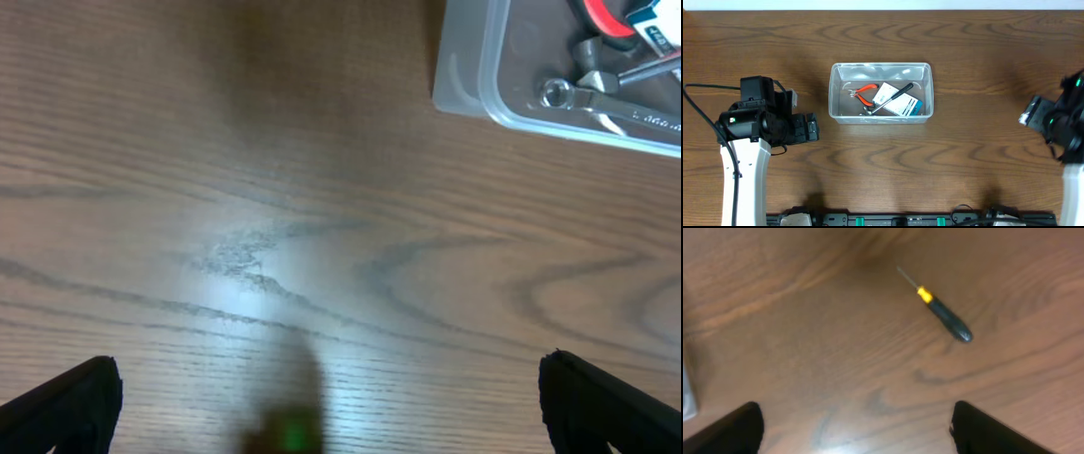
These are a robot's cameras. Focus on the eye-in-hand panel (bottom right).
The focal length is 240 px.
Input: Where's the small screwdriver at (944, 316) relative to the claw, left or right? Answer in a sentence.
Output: Relative to my fingers, the small screwdriver at (944, 316) is on my right.
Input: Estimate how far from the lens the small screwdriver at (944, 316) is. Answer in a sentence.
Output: The estimated depth of the small screwdriver at (944, 316) from the camera is 33.5 cm.
